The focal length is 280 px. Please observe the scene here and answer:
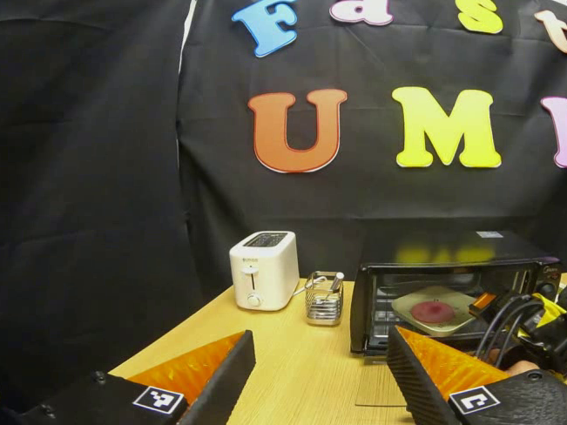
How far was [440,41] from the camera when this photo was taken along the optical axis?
652 millimetres

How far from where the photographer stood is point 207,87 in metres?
0.835

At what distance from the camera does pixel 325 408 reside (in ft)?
0.925

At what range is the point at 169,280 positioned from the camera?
826 millimetres

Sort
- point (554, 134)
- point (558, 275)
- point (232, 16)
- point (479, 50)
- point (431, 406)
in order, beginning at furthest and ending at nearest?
point (232, 16) > point (479, 50) > point (554, 134) > point (558, 275) > point (431, 406)

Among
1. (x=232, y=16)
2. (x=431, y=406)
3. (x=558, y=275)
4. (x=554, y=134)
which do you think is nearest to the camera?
(x=431, y=406)

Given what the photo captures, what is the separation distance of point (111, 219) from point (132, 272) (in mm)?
185

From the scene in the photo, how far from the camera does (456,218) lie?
69.0cm

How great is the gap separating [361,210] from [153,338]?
0.810m

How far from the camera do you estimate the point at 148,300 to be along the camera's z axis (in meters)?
0.758

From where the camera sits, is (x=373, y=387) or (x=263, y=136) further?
(x=263, y=136)

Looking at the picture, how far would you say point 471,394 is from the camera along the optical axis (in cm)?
5.5

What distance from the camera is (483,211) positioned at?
660 millimetres

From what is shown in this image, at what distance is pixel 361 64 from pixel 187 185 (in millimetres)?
709

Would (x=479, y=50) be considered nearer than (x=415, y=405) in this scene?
No

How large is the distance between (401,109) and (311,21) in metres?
0.477

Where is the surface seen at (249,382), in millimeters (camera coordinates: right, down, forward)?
(-63, 291, 348)

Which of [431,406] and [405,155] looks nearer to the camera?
[431,406]

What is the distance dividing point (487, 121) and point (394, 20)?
0.505m

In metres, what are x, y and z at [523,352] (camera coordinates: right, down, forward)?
(0.231, 0.163, 0.163)

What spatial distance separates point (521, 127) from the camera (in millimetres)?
600

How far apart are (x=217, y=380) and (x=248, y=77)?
92.4 centimetres

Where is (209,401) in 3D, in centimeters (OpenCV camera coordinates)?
(-3.1, 7.7, 7.7)
